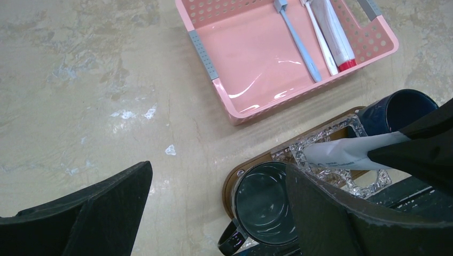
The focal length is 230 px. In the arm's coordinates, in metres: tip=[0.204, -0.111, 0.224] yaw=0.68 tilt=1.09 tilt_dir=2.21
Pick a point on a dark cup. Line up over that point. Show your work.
Dark cup: pixel (395, 111)
Spot straight below the gripper: (211, 179)
Error right in the picture ≈ 0.273 m
Error up in the picture ≈ 0.099 m
Picture right, in the arm's axes = (cos(yaw), sin(yaw)) = (cos(0.68), sin(0.68)) = (0.778, 0.629)
Picture up, in the arm's axes = (-sin(yaw), cos(yaw)) = (-0.629, 0.778)
Move = error right × picture right + error up × picture up = 0.273 × (0.778, 0.629) + 0.099 × (-0.629, 0.778) = (0.150, 0.249) m
Goal = tip + move = (0.204, -0.111) + (0.150, 0.249) = (0.354, 0.138) m
Distance to move = √(0.150² + 0.249²) = 0.291 m
Already lined up (within 0.02 m)? 0.291 ≥ 0.02, so no
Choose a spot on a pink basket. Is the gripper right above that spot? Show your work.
Pink basket: pixel (241, 37)
Spot straight below the gripper: (211, 179)
Error right in the picture ≈ 0.048 m
Error up in the picture ≈ 0.253 m
Picture right, in the arm's axes = (cos(yaw), sin(yaw)) = (cos(0.68), sin(0.68)) = (0.778, 0.629)
Picture up, in the arm's axes = (-sin(yaw), cos(yaw)) = (-0.629, 0.778)
Move = error right × picture right + error up × picture up = 0.048 × (0.778, 0.629) + 0.253 × (-0.629, 0.778) = (-0.122, 0.227) m
Goal = tip + move = (0.204, -0.111) + (-0.122, 0.227) = (0.082, 0.116) m
Distance to move = √((-0.122)² + 0.227²) = 0.258 m
Lined up (within 0.02 m)? 0.258 ≥ 0.02, so no
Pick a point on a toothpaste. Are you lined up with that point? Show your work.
Toothpaste: pixel (337, 41)
Spot straight below the gripper: (211, 179)
Error right in the picture ≈ 0.216 m
Error up in the picture ≈ 0.240 m
Picture right, in the arm's axes = (cos(yaw), sin(yaw)) = (cos(0.68), sin(0.68)) = (0.778, 0.629)
Picture up, in the arm's axes = (-sin(yaw), cos(yaw)) = (-0.629, 0.778)
Move = error right × picture right + error up × picture up = 0.216 × (0.778, 0.629) + 0.240 × (-0.629, 0.778) = (0.017, 0.323) m
Goal = tip + move = (0.204, -0.111) + (0.017, 0.323) = (0.221, 0.212) m
Distance to move = √(0.017² + 0.323²) = 0.323 m
Lined up (within 0.02 m)? 0.323 ≥ 0.02, so no
